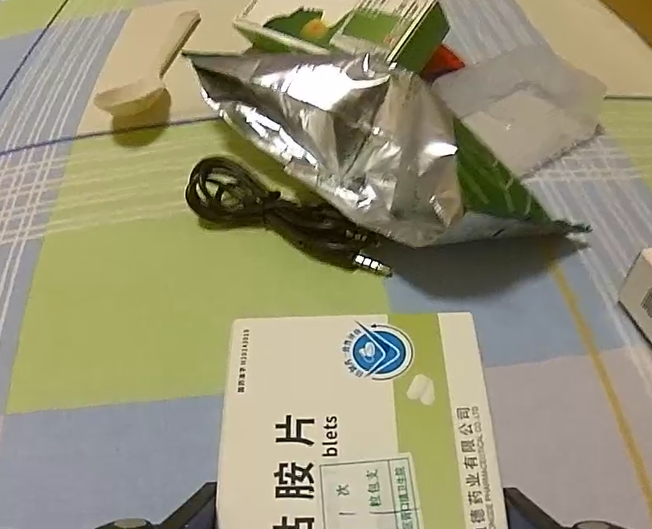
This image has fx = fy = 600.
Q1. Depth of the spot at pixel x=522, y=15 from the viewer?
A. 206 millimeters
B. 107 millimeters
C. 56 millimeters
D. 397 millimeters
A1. D

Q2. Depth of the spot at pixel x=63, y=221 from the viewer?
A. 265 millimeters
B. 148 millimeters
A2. A

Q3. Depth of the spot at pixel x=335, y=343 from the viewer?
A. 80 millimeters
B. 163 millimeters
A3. B

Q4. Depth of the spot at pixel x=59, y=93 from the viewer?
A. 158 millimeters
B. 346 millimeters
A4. B

